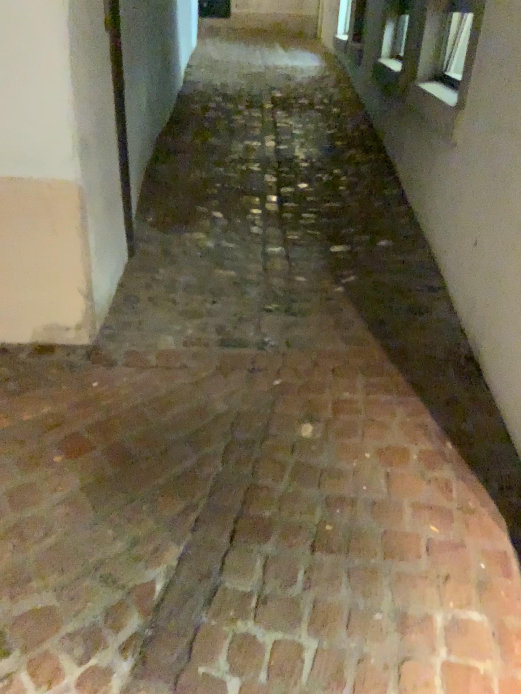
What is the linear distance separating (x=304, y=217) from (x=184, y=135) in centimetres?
169

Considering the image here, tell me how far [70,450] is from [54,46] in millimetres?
1127

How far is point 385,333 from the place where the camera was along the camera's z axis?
7.41 ft

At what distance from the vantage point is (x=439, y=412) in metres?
1.87

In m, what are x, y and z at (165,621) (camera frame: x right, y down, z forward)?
(-0.21, 0.62, 1.27)

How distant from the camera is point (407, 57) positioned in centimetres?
365

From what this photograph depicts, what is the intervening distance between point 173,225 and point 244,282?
672mm

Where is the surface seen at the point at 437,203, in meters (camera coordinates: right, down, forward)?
(0.83, -0.64, 2.73)

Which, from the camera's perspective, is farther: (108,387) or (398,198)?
(398,198)

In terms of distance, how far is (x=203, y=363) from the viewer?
2.05 m

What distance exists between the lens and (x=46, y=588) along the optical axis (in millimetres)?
1299

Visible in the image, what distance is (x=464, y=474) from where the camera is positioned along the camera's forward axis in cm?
164

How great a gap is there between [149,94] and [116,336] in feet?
6.89

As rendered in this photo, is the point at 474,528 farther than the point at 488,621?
Yes

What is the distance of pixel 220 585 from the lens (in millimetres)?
1339

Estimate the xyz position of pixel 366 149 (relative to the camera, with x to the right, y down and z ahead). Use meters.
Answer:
(0.79, -1.41, 4.29)

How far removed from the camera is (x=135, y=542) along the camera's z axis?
4.67ft

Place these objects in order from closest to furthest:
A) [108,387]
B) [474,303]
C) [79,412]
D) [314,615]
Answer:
[314,615] < [79,412] < [108,387] < [474,303]

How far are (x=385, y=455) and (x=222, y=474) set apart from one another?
1.57ft

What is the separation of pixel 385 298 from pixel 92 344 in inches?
48.1

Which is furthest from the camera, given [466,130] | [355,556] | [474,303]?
[466,130]

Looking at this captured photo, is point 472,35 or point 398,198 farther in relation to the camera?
point 398,198

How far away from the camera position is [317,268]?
8.86ft
